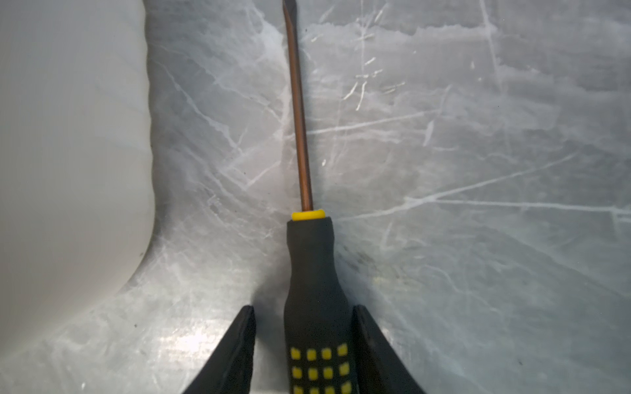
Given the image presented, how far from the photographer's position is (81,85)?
0.06m

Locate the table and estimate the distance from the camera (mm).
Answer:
(478, 171), 98 mm

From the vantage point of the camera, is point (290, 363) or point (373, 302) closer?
point (290, 363)

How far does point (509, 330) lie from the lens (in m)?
0.10

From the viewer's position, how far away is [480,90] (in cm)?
10.0

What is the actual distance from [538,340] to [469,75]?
0.11m

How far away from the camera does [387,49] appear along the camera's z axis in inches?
3.99

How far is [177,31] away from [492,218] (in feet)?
0.54

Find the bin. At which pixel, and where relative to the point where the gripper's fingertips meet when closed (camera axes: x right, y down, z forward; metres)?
(68, 136), offset (-0.061, -0.064, -0.037)

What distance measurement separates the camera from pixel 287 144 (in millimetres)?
101

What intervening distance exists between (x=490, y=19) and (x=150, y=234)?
176mm

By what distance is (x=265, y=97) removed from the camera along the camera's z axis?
0.334 ft

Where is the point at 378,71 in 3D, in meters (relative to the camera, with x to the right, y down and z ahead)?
(0.031, -0.052, 0.101)

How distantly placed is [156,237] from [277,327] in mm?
66

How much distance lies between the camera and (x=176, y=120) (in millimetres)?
102

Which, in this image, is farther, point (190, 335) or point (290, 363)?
point (190, 335)

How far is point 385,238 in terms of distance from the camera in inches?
3.84

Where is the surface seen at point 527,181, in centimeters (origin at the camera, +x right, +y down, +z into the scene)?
(9.6, -0.4, 9.7)
